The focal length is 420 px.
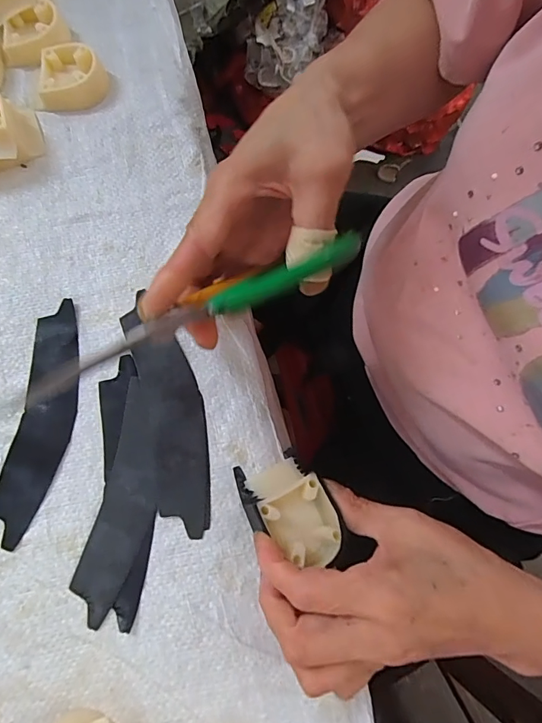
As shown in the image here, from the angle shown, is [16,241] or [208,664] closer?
[208,664]

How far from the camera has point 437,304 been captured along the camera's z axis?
274mm

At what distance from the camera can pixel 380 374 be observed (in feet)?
1.10

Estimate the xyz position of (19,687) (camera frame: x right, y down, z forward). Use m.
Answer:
(-0.142, 0.181, 0.231)

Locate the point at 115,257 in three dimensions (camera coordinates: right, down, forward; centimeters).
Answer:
(-11.5, -7.7, 28.8)

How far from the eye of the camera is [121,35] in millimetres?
326

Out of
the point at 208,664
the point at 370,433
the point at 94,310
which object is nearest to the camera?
the point at 208,664

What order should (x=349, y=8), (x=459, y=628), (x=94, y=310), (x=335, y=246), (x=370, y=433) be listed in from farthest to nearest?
1. (x=349, y=8)
2. (x=370, y=433)
3. (x=94, y=310)
4. (x=459, y=628)
5. (x=335, y=246)

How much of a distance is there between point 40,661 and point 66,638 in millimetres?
18

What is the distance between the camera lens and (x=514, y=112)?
0.682ft

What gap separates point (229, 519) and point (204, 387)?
0.08m

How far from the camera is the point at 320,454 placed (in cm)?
47.6

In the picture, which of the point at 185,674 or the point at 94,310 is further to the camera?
the point at 94,310

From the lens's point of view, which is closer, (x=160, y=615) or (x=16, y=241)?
(x=160, y=615)

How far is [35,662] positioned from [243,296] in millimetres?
238

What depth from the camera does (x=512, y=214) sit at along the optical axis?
0.21 meters

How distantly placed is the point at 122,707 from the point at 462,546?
0.668ft

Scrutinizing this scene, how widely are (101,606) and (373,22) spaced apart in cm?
38.8

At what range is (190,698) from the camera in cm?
24.3

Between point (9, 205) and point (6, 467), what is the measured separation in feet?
0.63

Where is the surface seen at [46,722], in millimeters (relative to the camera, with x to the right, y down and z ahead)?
(-125, 196, 230)

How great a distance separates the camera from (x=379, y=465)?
0.46 m

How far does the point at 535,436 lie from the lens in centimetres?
25.1
